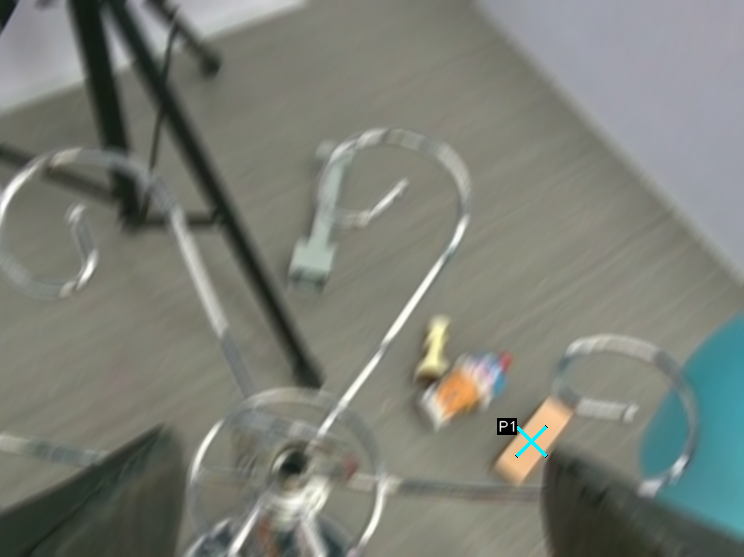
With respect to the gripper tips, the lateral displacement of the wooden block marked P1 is 12.3 centimeters right.
